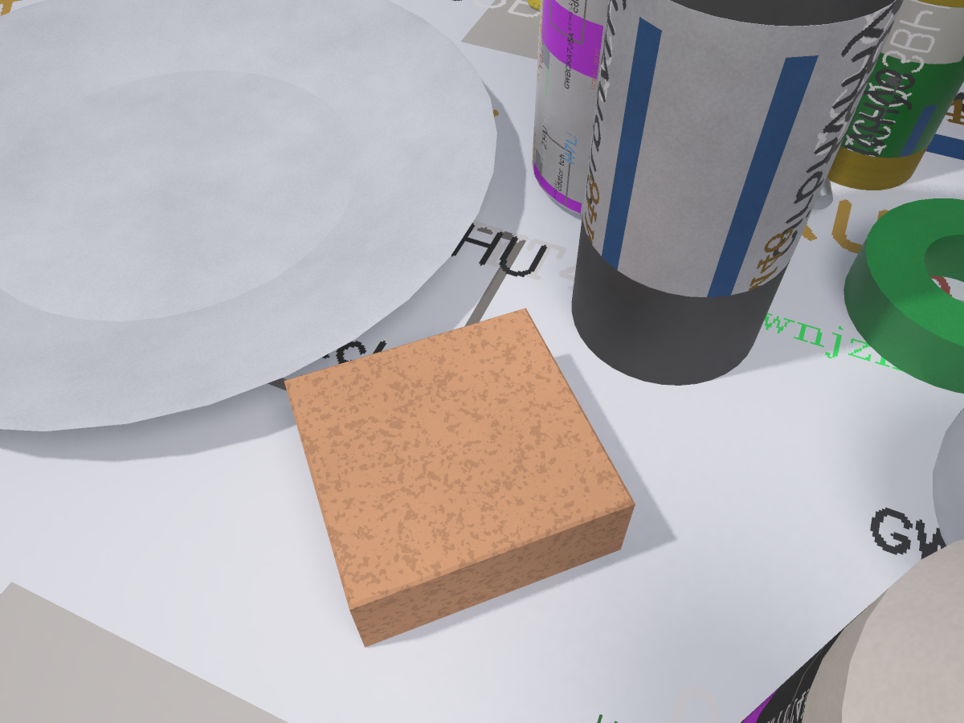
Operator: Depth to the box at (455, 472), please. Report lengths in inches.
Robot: 7.4 inches
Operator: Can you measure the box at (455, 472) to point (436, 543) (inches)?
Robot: 0.7 inches
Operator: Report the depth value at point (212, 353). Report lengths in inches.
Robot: 9.0 inches
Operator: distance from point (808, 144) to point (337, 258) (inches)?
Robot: 5.9 inches
